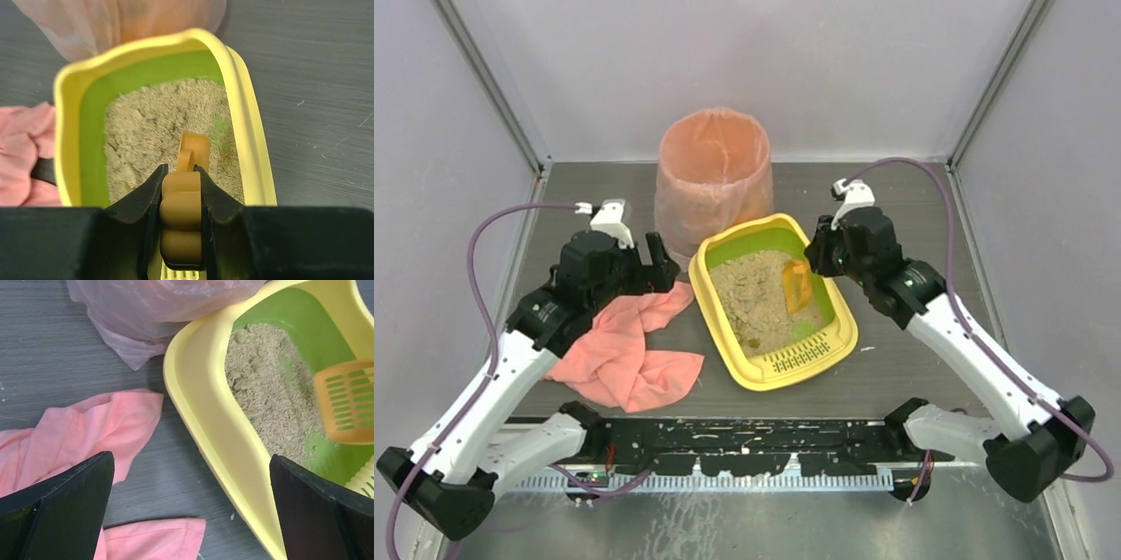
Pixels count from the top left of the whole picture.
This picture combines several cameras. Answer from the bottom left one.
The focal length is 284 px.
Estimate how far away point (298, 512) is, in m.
0.109
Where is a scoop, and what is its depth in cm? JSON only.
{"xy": [364, 400], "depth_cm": 33.5}
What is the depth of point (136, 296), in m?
0.270
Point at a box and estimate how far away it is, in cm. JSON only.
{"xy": [202, 418], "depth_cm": 31.2}
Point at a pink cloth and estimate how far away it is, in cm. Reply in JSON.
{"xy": [58, 439], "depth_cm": 30.9}
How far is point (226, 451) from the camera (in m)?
0.308
